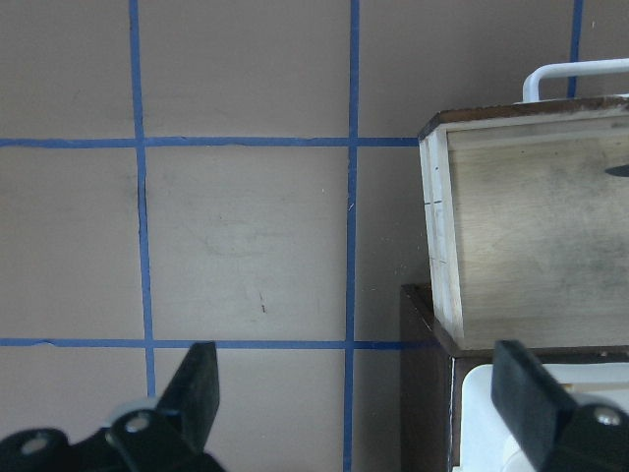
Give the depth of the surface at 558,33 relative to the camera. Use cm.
about 49.8cm

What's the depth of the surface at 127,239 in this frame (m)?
about 0.532m

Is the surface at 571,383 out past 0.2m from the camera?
yes

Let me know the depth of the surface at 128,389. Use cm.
about 55.6cm

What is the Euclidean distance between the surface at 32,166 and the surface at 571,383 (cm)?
about 56.8cm

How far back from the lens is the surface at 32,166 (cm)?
about 52.2cm

